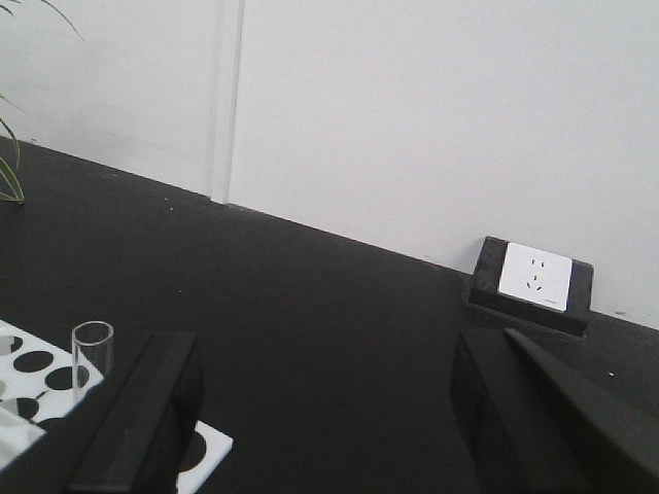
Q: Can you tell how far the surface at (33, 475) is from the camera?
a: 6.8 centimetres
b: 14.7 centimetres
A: a
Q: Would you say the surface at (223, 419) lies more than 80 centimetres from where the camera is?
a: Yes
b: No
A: b
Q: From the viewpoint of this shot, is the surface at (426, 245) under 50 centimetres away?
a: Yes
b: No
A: b
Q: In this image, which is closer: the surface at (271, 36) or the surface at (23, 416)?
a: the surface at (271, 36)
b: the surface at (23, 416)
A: b
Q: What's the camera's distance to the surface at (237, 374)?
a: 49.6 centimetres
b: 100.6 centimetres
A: a
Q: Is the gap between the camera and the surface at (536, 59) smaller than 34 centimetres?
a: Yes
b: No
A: b
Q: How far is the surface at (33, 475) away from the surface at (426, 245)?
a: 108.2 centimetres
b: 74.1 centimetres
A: b
